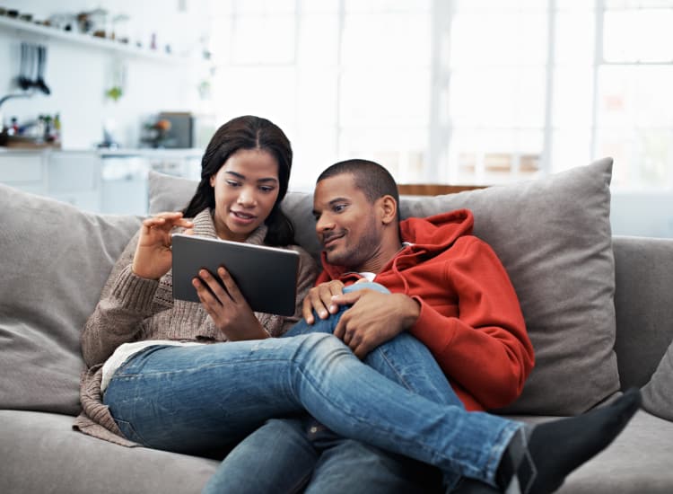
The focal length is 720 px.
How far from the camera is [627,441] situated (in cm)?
147

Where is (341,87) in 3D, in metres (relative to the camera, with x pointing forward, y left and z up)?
(6.61, -0.05, 1.46)

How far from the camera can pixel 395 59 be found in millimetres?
6480

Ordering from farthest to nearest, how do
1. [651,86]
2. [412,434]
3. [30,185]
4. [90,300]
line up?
[651,86] > [30,185] > [90,300] > [412,434]

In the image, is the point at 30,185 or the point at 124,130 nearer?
the point at 30,185

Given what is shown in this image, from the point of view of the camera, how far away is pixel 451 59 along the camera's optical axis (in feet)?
20.7

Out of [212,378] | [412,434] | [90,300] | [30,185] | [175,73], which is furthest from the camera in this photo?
[175,73]

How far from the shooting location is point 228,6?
6.99 m

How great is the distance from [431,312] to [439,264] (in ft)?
0.74

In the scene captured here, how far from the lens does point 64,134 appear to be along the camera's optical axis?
556cm

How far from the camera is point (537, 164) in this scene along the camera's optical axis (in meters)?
6.19

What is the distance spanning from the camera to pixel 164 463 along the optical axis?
4.47 feet

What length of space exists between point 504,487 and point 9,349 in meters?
1.11

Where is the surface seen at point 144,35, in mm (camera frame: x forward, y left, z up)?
(6527, 1742, 1912)

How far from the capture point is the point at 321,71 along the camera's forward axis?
263 inches

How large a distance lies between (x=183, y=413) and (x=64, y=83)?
4743mm

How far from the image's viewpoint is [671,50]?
586 centimetres

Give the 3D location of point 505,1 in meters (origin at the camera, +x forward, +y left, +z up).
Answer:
(6.20, -1.45, 2.11)

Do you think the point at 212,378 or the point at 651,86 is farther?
the point at 651,86

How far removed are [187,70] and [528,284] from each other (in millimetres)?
6073

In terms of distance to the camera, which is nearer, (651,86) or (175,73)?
(651,86)

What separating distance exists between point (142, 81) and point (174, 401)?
5638 mm

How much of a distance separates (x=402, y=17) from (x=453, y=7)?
0.46 metres
